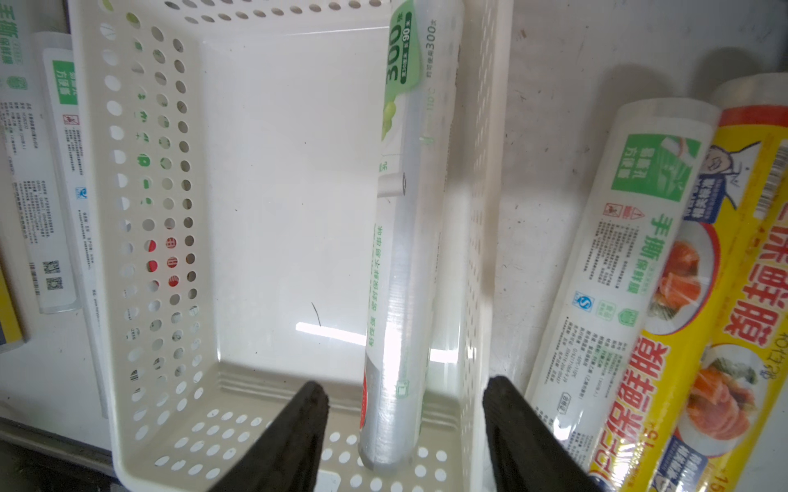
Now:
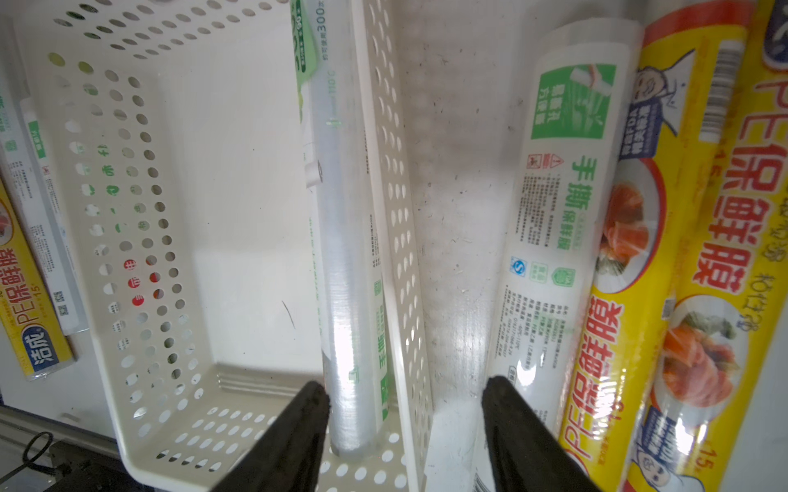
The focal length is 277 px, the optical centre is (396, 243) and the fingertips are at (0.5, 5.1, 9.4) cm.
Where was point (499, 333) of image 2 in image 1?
[553, 360]
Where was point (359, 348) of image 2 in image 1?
[412, 363]
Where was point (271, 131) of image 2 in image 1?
[330, 128]
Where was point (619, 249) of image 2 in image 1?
[670, 297]
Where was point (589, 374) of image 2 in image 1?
[628, 404]
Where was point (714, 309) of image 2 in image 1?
[742, 358]
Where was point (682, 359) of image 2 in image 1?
[707, 397]
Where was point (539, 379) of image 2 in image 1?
[590, 407]
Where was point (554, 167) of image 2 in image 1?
[634, 219]
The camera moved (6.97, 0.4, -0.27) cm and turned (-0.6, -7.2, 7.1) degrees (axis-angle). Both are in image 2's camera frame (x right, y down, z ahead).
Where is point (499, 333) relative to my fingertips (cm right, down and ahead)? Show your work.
In image 1: (553, 360)
Lens distortion: small
Without the rotation = (553, 360) rotated by (0.6, 7.2, -7.1) degrees = (617, 343)
Parallax in x = 617 - 499 = 118 px
Pixels from centre = 617 - 396 = 221 px
Depth = (focal length * move right - pixels from centre * move ahead) / parallax = (277 * 6.97 - 221 * (-0.27)) / 118 = (1930.69 - (-59.67)) / 118 = 1990.36 / 118 = 16.9 cm
Right of the camera: about 6.3 cm
Down from the camera: about 5.2 cm
Offset = (right, down, depth) - fingertips = (6.3, 5.2, 16.9) - (0.5, 5.1, 9.4) = (5.8, 0.1, 7.5) cm
Between the fingers? no
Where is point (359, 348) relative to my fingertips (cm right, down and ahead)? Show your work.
In image 1: (412, 363)
Lens distortion: small
Without the rotation = (412, 363) rotated by (0.6, 7.2, -7.1) degrees = (462, 357)
Parallax in x = 462 - 359 = 103 px
Pixels from centre = 462 - 396 = 66 px
Depth = (focal length * move right - pixels from centre * move ahead) / parallax = (277 * 6.97 - 66 * (-0.27)) / 103 = (1930.69 - (-17.82)) / 103 = 1948.51 / 103 = 18.9 cm
Right of the camera: about -2.5 cm
Down from the camera: about 6.7 cm
Offset = (right, down, depth) - fingertips = (-2.5, 6.7, 18.9) - (0.5, 5.1, 9.4) = (-3.0, 1.6, 9.5) cm
Between the fingers? no
